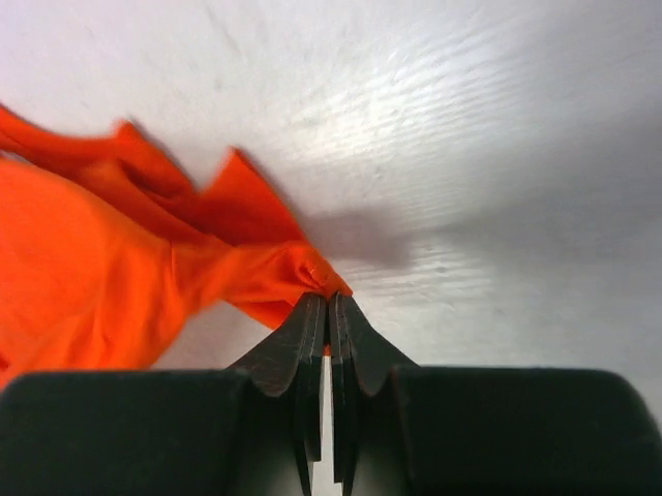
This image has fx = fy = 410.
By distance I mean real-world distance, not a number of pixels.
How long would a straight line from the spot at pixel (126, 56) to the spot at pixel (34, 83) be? Around 0.081 meters
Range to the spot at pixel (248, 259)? Around 0.175 meters
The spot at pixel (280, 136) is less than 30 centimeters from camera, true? Yes
